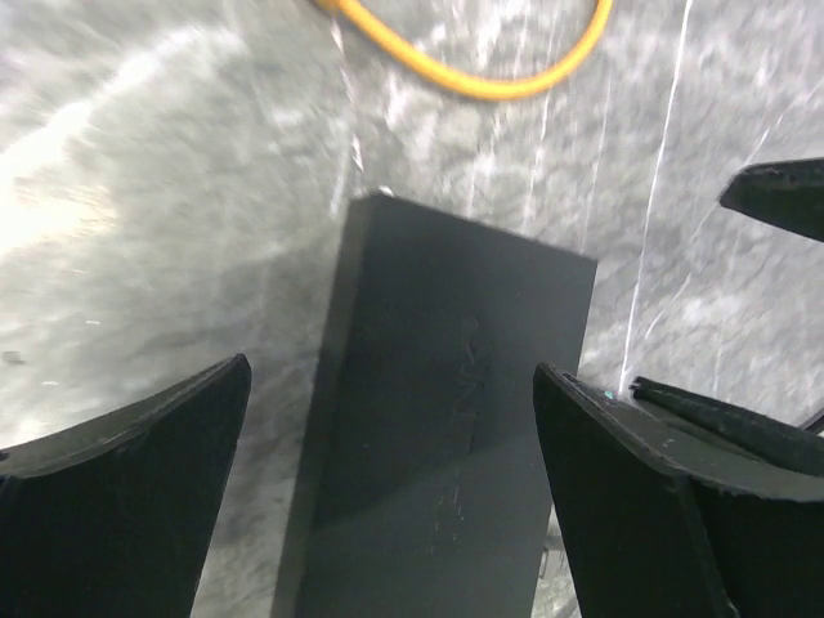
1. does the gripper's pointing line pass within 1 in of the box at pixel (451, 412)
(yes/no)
No
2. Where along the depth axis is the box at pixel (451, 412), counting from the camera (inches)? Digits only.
6.9
